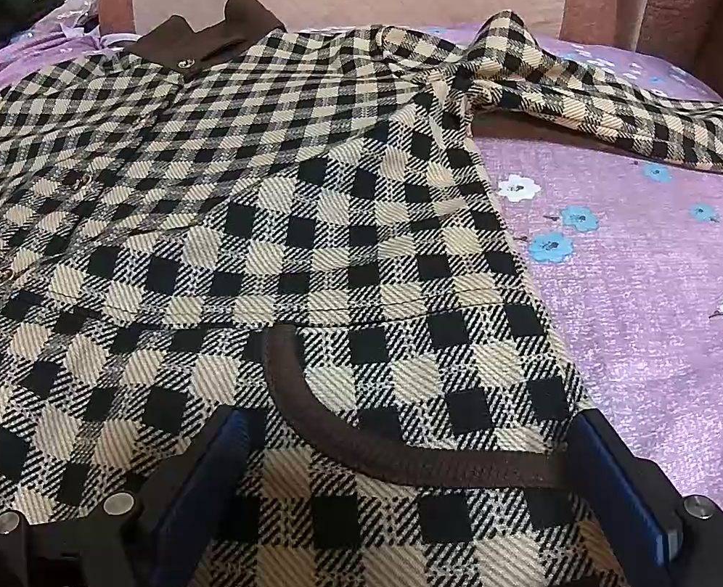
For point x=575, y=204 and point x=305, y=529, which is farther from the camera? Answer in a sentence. As for point x=575, y=204 and point x=305, y=529, the farther away is point x=575, y=204.
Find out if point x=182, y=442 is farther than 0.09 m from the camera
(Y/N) Y.
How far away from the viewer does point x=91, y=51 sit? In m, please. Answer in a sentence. From the viewpoint of this photo, point x=91, y=51 is 0.525 m away.
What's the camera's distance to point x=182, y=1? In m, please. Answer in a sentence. Point x=182, y=1 appears at a camera distance of 0.520 m.
